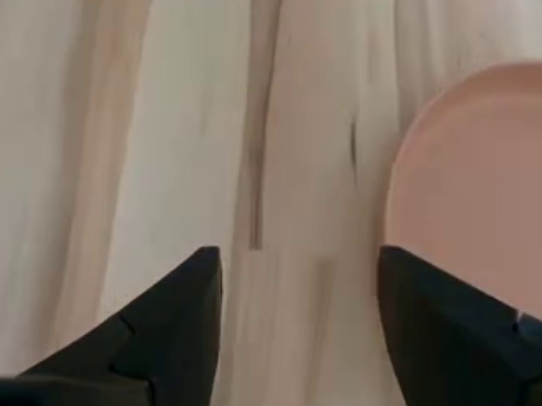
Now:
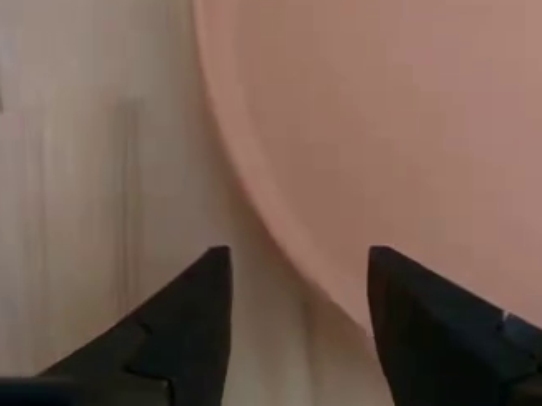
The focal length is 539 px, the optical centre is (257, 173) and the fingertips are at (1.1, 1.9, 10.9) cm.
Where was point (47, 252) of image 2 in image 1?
[272, 339]
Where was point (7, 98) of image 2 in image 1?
[264, 244]
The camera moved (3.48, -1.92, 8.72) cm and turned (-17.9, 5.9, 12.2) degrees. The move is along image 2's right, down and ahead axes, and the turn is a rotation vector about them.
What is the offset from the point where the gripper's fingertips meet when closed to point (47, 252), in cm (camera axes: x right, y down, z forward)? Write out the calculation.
In image 1: (272, 339)
Lens distortion: small
With the camera's turn undone = (272, 339) rotated by (17.9, -5.9, -12.2) degrees = (233, 166)
Shift in x = 233 - 47 = 186 px
Pixels from centre = 233 - 257 = -24 px
Depth = (focal length * move right - pixels from centre * move ahead) / shift = (539 * 3.48 - (-24) * 8.72) / 186 = (1875.72 - (-209.28)) / 186 = 2085 / 186 = 11.2 cm
Right of the camera = (x - centre x) * depth / focal length = (47 - 257) * 11.2 / 539 = -4.4 cm
Down from the camera = (y - centre y) * depth / focal length = (252 - 173) * 11.2 / 539 = 1.6 cm
From the fingertips = (right, down, depth) - fingertips = (-4.4, 1.6, 11.2) - (1.1, 1.9, 10.9) = (-5.5, -0.3, 0.3) cm
Between the fingers? no
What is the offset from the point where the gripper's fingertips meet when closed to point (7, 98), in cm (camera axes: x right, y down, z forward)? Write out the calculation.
In image 1: (264, 244)
Lens distortion: small
With the camera's turn undone = (264, 244) rotated by (17.9, -5.9, -12.2) degrees = (205, 78)
Shift in x = 205 - 7 = 198 px
Pixels from centre = 205 - 257 = -52 px
Depth = (focal length * move right - pixels from centre * move ahead) / shift = (539 * 3.48 - (-52) * 8.72) / 198 = (1875.72 - (-453.44)) / 198 = 2329.16 / 198 = 11.8 cm
Right of the camera = (x - centre x) * depth / focal length = (7 - 257) * 11.8 / 539 = -5.5 cm
Down from the camera = (y - centre y) * depth / focal length = (98 - 173) * 11.8 / 539 = -1.6 cm
From the fingertips = (right, down, depth) - fingertips = (-5.5, -1.6, 11.8) - (1.1, 1.9, 10.9) = (-6.6, -3.5, 0.9) cm
Between the fingers? no
